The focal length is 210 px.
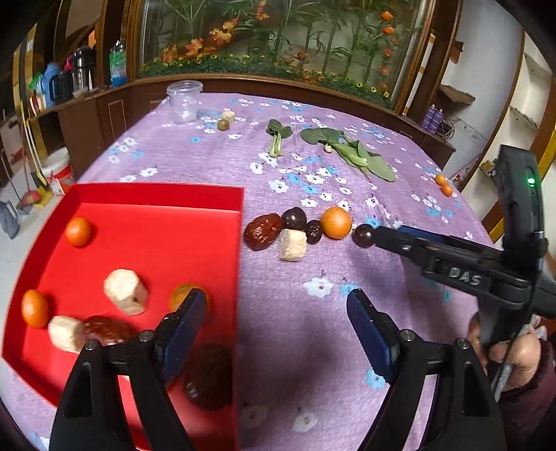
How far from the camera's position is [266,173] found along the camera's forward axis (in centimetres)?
29.3

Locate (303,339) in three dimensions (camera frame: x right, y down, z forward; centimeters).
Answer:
(2.2, 8.6, 15.7)

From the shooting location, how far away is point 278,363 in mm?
141

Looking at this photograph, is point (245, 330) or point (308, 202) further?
point (308, 202)

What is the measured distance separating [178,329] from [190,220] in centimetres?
15.6

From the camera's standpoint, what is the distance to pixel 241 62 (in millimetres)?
961

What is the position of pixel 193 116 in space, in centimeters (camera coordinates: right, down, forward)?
(-18.0, -25.5, 38.6)

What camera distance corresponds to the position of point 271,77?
1.026 meters

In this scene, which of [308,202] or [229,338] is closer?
[229,338]

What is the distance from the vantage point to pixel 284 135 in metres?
0.393

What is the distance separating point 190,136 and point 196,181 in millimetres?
148

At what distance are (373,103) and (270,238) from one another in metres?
1.442

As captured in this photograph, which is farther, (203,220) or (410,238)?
(203,220)

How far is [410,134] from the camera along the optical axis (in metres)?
1.207

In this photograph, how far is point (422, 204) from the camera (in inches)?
13.43

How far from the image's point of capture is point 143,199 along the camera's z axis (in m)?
0.208

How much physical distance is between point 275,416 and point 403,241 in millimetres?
165

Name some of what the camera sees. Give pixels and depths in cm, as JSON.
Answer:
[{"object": "pale chunk", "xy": [293, 245], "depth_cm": 18.9}, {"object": "red tray", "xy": [156, 194], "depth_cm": 20.6}, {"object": "red date", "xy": [262, 231], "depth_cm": 19.8}, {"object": "dark round fruit", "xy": [363, 236], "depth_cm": 22.7}]
